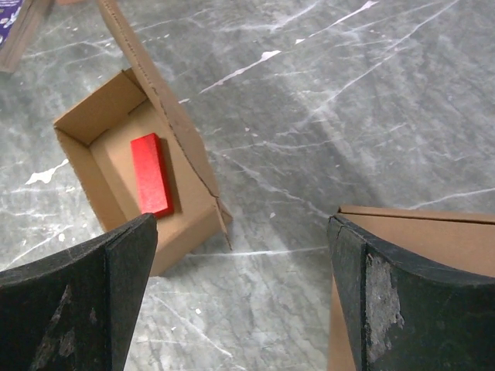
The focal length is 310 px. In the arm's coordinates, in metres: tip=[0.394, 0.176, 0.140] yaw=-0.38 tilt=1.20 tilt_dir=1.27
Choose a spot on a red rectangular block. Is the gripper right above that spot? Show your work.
Red rectangular block: pixel (153, 189)
Spot straight below the gripper: (280, 246)
Error right in the picture ≈ -0.120 m
Error up in the picture ≈ 0.054 m
Picture right, in the arm's axes = (cos(yaw), sin(yaw)) = (cos(-0.38), sin(-0.38)) = (0.929, -0.371)
Picture up, in the arm's axes = (-sin(yaw), cos(yaw)) = (0.371, 0.929)
Move = error right * picture right + error up * picture up = -0.120 * (0.929, -0.371) + 0.054 * (0.371, 0.929) = (-0.091, 0.095) m
Target = tip + move = (0.394, 0.176) + (-0.091, 0.095) = (0.303, 0.271) m
Length of the move = sqrt((-0.091)^2 + 0.095^2) = 0.132 m
Lined up (within 0.02 m)? 0.132 >= 0.02, so no
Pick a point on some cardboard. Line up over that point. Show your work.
Cardboard: pixel (134, 106)
Spot straight below the gripper: (280, 246)
Error right in the picture ≈ -0.159 m
Error up in the picture ≈ 0.157 m
Picture right, in the arm's axes = (cos(yaw), sin(yaw)) = (cos(-0.38), sin(-0.38)) = (0.929, -0.371)
Picture up, in the arm's axes = (-sin(yaw), cos(yaw)) = (0.371, 0.929)
Move = error right * picture right + error up * picture up = -0.159 * (0.929, -0.371) + 0.157 * (0.371, 0.929) = (-0.089, 0.205) m
Target = tip + move = (0.394, 0.176) + (-0.089, 0.205) = (0.305, 0.381) m
Length of the move = sqrt((-0.089)^2 + 0.205^2) = 0.223 m
Already lined up (within 0.02 m)? 0.223 >= 0.02, so no
